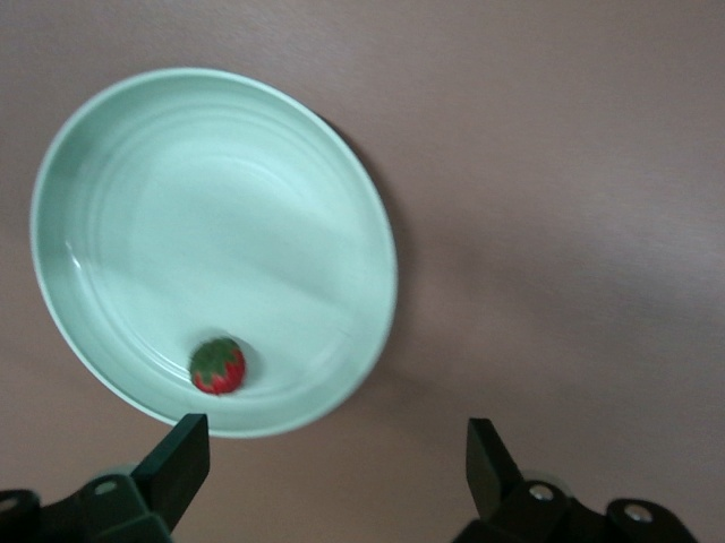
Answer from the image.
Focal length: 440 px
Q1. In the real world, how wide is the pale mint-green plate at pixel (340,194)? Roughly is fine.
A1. 20 cm.

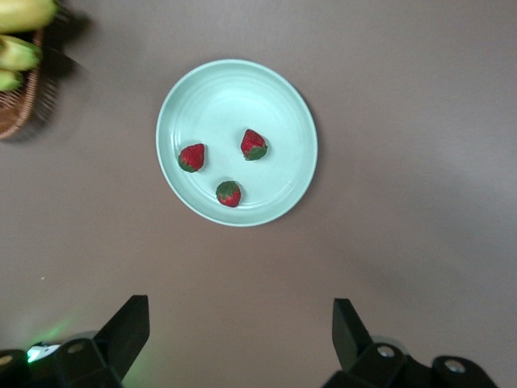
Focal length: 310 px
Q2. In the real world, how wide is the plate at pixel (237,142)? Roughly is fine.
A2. 20 cm.

